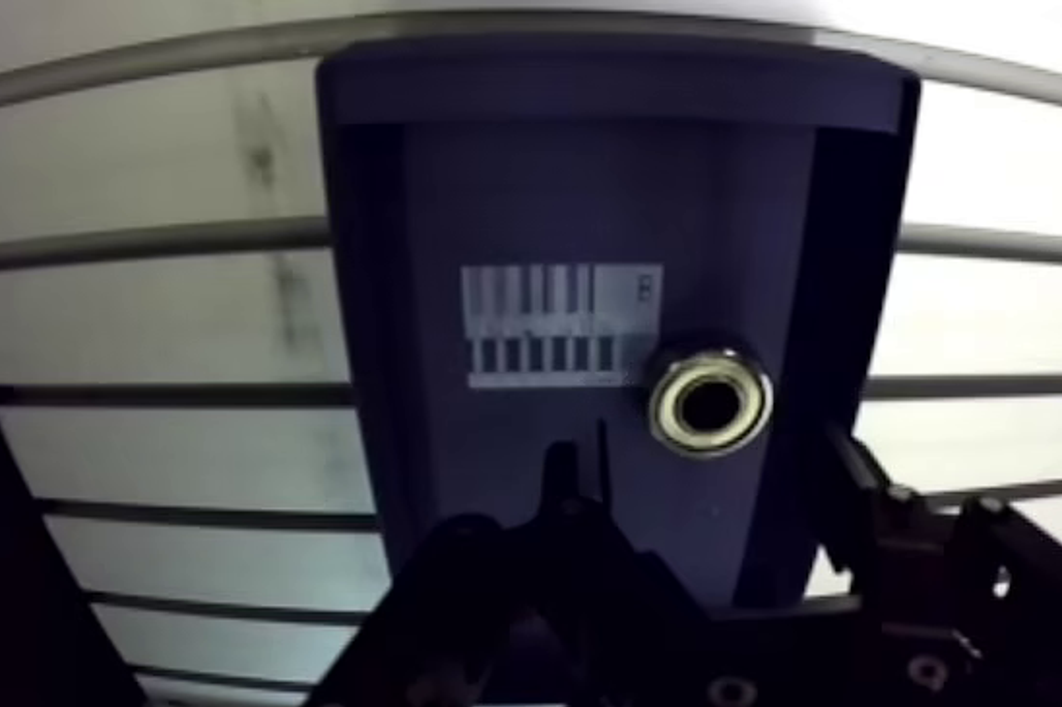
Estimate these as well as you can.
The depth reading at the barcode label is 0.190 m.
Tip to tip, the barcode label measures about 0.050 m.
